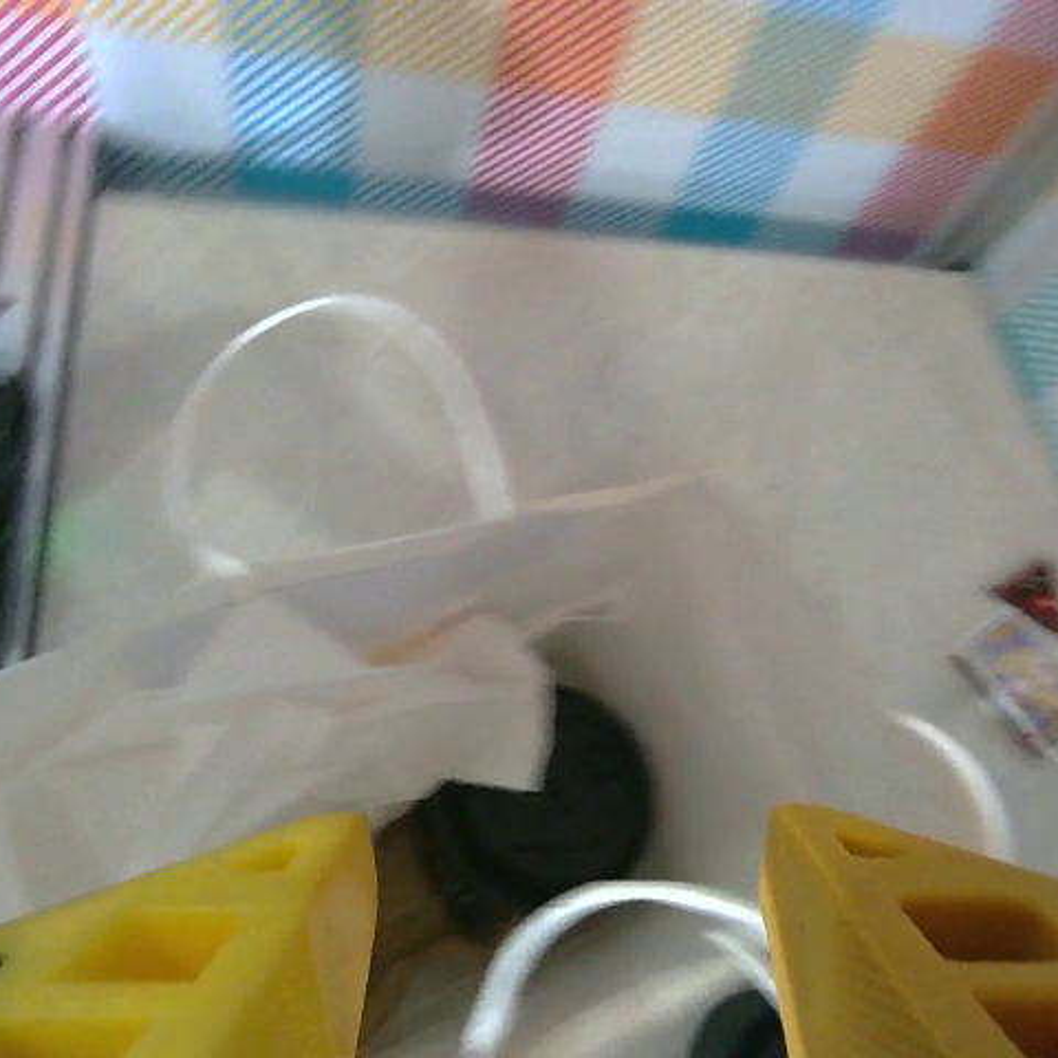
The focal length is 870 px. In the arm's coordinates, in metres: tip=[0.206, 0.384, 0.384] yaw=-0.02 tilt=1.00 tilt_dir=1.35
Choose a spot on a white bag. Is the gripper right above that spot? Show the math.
White bag: pixel (256, 684)
Going straight down, the gripper lands at: (332, 980)
Gap right in the picture ≈ -0.042 m
Gap up in the picture ≈ 0.057 m
Picture right, in the arm's axes = (cos(yaw), sin(yaw)) = (cos(-0.02), sin(-0.02)) = (1.000, -0.020)
Picture up, in the arm's axes = (-sin(yaw), cos(yaw)) = (0.020, 1.000)
Move = gap right × picture right + gap up × picture up = -0.042 × (1.000, -0.020) + 0.057 × (0.020, 1.000) = (-0.041, 0.058) m
Goal = tip + move = (0.206, 0.384) + (-0.041, 0.058) = (0.165, 0.442) m
Length of the move = √((-0.041)² + 0.058²) = 0.071 m
Lined up (within 0.02 m)? 0.071 ≥ 0.02, so no
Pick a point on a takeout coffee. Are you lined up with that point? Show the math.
Takeout coffee: pixel (565, 796)
Going straight down, the gripper lands at: (332, 980)
Gap right in the picture ≈ 0.070 m
Gap up in the picture ≈ 0.058 m
Picture right, in the arm's axes = (cos(yaw), sin(yaw)) = (cos(-0.02), sin(-0.02)) = (1.000, -0.020)
Picture up, in the arm's axes = (-sin(yaw), cos(yaw)) = (0.020, 1.000)
Move = gap right × picture right + gap up × picture up = 0.070 × (1.000, -0.020) + 0.058 × (0.020, 1.000) = (0.071, 0.057) m
Goal = tip + move = (0.206, 0.384) + (0.071, 0.057) = (0.277, 0.441) m
Length of the move = √(0.071² + 0.057²) = 0.091 m
Lined up (within 0.02 m)? 0.091 ≥ 0.02, so no
